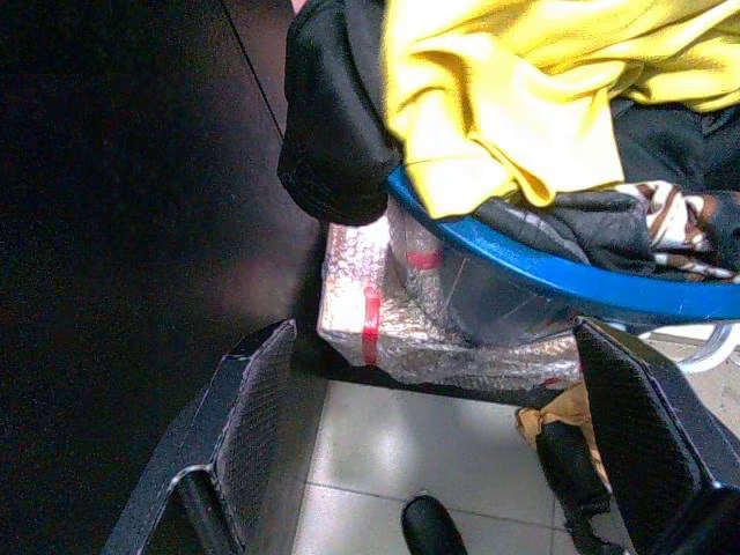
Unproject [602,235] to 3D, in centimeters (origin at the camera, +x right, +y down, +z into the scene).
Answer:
(8.9, -1.7, 18.0)

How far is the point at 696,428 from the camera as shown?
0.240ft

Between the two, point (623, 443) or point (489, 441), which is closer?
point (623, 443)

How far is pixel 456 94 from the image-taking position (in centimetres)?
16.4

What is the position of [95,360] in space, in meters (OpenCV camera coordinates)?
(-0.111, 0.032, 0.188)

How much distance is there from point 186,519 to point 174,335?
19.1 centimetres

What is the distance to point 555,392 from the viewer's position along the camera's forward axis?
2.005 feet

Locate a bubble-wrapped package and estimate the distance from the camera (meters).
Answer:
(382, 324), 0.459 meters

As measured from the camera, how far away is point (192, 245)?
0.838 feet

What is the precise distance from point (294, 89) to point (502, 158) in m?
0.092

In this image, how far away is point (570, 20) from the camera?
0.164 m

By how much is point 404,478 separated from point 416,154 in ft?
1.935

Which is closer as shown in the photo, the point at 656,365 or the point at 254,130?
the point at 656,365

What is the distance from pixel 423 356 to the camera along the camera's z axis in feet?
1.548

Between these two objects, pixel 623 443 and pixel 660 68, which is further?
pixel 660 68

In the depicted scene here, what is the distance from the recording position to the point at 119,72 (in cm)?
18.6

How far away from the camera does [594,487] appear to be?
23.05 inches

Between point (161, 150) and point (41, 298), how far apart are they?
0.298 ft
